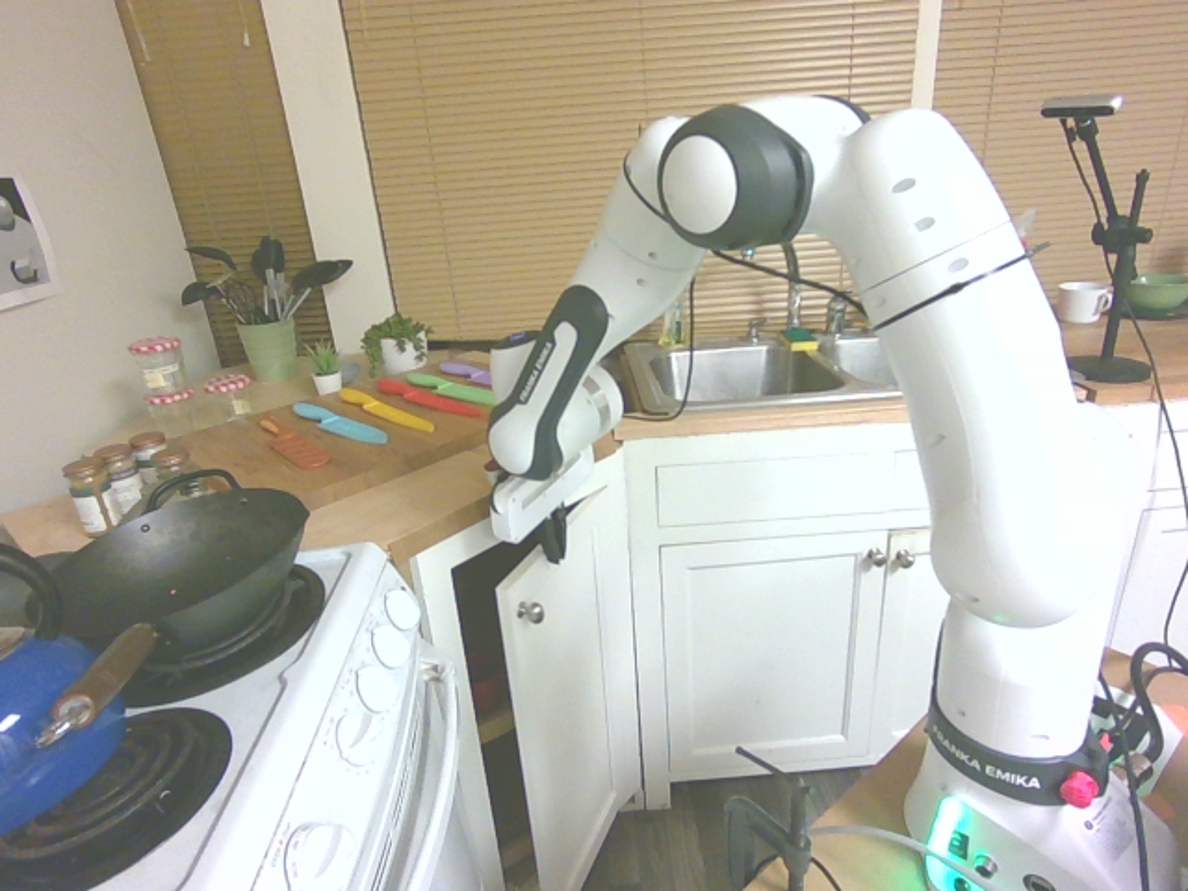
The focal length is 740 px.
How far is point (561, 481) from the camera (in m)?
1.04
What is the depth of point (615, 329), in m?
0.72
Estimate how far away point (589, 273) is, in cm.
72.1
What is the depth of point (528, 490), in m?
0.98
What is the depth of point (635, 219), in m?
0.67
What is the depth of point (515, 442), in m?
0.82
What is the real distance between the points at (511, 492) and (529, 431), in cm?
16.9
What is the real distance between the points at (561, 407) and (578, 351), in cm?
7.0
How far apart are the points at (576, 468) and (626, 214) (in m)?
0.46
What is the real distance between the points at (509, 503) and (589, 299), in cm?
33.8
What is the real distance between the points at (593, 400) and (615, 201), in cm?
24.9
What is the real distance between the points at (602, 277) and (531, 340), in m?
0.21
